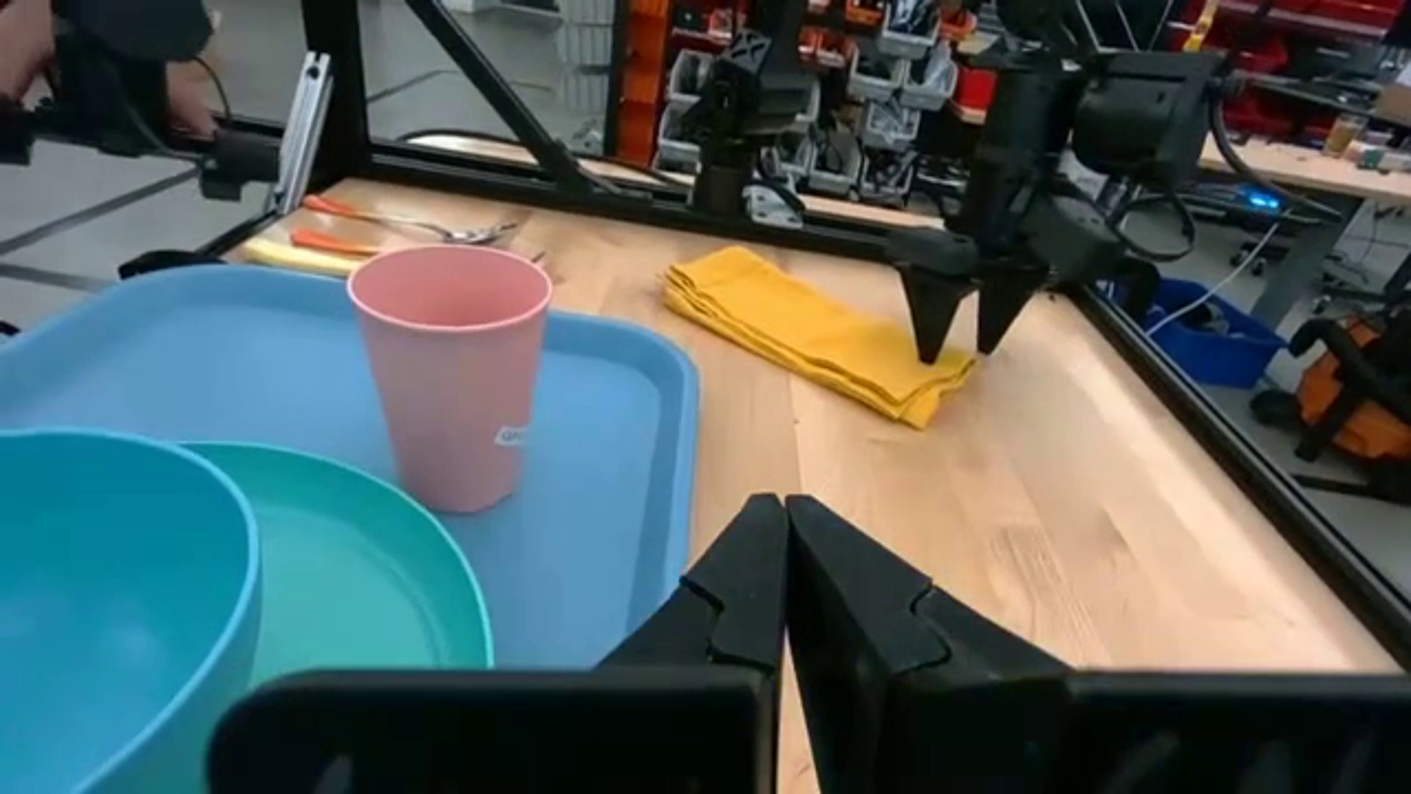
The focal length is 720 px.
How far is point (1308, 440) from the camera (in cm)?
222.2
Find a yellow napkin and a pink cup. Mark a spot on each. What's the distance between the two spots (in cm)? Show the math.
Yellow napkin: at (845, 349), depth ~ 51.7 cm
Pink cup: at (448, 298), depth ~ 33.6 cm
Gap in the image plane ~ 22.2 cm
Depth gap = 51.7 - 33.6 = 18.1 cm
Distance = sqrt(gap in the image plane**2 + depth gap**2) = sqrt(22.2**2 + 18.1**2) = 28.6 cm
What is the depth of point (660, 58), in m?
2.296
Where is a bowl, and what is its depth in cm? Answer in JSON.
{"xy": [128, 541], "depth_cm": 22.9}
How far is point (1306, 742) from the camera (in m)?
0.034
